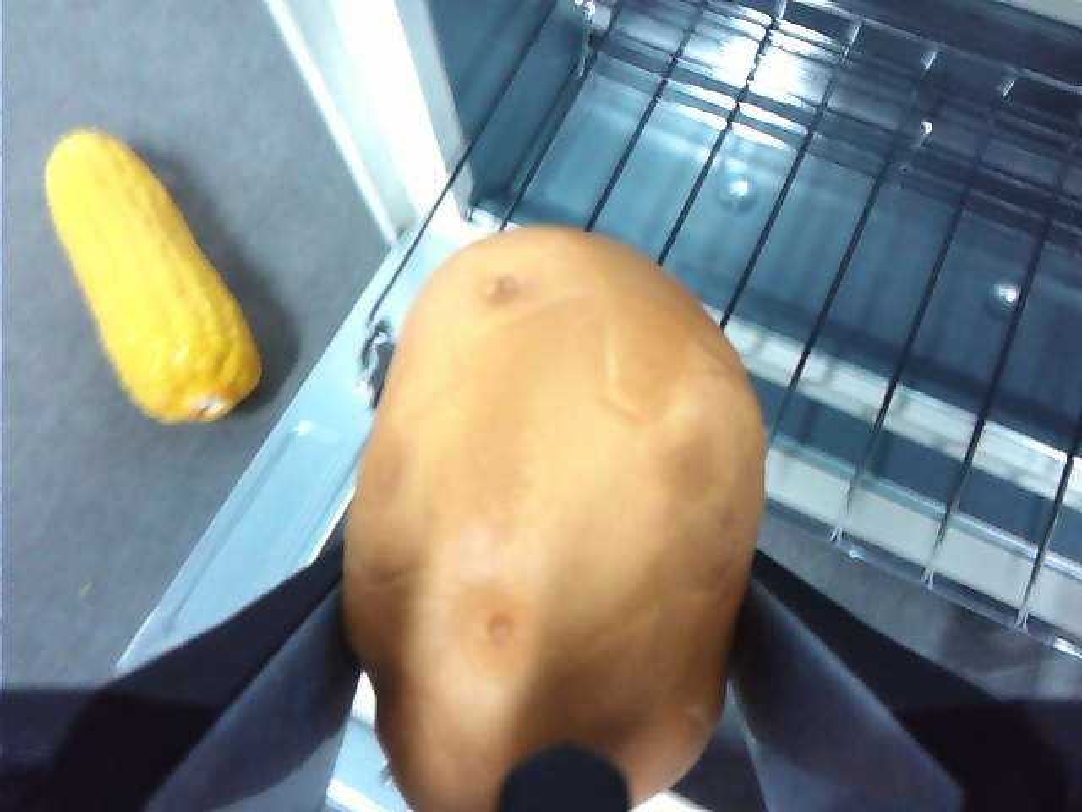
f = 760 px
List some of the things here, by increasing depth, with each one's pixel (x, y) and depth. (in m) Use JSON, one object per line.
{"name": "black wire rack", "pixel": [974, 136], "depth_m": 0.255}
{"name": "yellow corn cob", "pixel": [171, 330], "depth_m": 0.266}
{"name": "toaster oven", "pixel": [876, 203], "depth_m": 0.270}

